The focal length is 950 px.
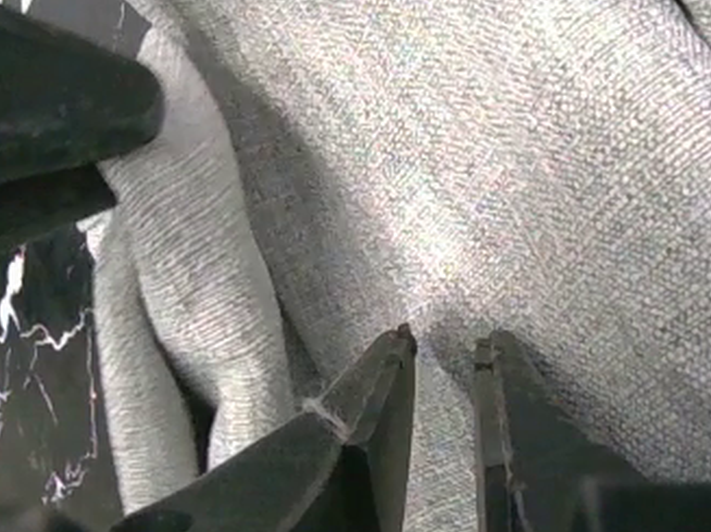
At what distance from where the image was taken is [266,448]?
0.324 ft

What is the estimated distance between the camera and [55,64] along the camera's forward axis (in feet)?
0.41

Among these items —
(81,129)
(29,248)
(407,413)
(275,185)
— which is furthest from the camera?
(29,248)

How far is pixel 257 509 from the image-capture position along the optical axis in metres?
0.08

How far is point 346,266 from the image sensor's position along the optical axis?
0.17m

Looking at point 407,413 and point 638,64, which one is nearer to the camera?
point 638,64

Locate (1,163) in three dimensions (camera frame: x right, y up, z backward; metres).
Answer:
(-0.042, 0.012, -0.119)

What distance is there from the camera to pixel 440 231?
15.2cm

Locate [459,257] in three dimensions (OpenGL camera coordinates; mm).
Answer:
(17, 1, -150)

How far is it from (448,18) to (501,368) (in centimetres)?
5.4

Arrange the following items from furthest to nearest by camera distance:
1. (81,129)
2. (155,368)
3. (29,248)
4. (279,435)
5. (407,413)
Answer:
(29,248) > (155,368) > (407,413) > (81,129) > (279,435)

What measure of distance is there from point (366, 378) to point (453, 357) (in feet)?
0.12

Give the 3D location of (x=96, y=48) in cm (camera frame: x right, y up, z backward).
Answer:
(-3.5, 3.0, -13.3)

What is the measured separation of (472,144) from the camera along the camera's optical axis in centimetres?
14.3

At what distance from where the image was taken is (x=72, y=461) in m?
0.28

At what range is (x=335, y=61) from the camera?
0.16m

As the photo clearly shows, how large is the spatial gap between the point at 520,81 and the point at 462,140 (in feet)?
0.05

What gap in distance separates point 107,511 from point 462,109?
18.0 centimetres

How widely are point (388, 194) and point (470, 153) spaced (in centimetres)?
2.0

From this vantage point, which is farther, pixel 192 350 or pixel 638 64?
pixel 192 350

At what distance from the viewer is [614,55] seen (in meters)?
0.12

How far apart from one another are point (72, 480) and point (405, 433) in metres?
0.17

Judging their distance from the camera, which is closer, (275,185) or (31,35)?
(31,35)
